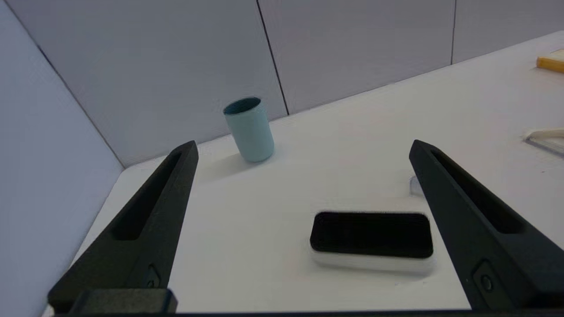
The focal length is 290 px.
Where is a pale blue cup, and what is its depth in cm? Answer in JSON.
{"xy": [249, 128], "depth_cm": 49.5}
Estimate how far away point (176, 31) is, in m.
0.546
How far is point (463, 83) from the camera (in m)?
0.582
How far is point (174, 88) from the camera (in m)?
0.600
